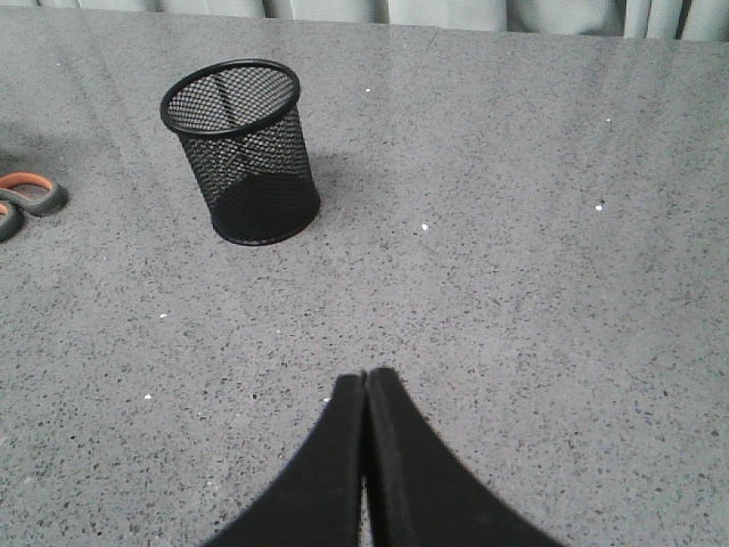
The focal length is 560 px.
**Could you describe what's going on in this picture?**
A speckled grey surface fills most of the view, with a dark mesh cup standing towards the upper left. At the left edge are the grey and orange handles of what looks like a pair of scissors, partly cut off. A dark, pointed shape, probably part of the gripper, reaches in from the bottom, and a pale ribbed surface runs along the top.

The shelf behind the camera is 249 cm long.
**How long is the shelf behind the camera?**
249 cm

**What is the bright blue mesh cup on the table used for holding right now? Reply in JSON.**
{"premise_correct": false, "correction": "The mesh cup is black, not bright blue", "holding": "nothing that can be seen"}

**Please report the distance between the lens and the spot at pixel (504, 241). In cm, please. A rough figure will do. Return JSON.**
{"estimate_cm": 37}

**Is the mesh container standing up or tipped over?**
Standing upright

